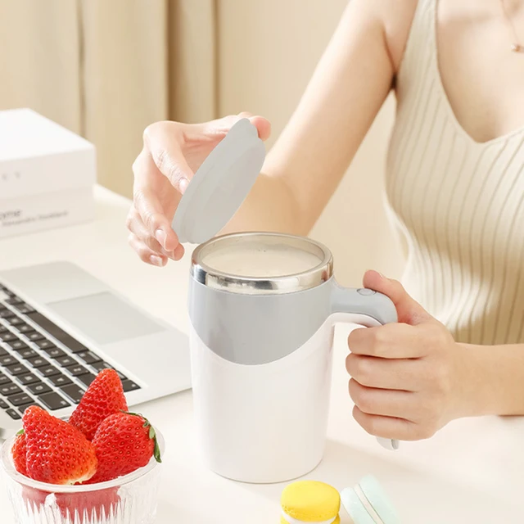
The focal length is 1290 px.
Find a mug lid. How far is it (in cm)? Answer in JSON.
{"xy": [220, 185], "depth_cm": 76.5}
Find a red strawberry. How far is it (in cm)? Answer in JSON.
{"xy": [56, 449], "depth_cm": 68.3}
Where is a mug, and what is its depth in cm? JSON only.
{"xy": [268, 350], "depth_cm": 74.6}
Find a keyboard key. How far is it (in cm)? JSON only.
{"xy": [56, 332], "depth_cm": 95.6}
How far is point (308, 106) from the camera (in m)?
1.196
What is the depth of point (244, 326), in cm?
74.4
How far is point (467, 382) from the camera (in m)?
0.829
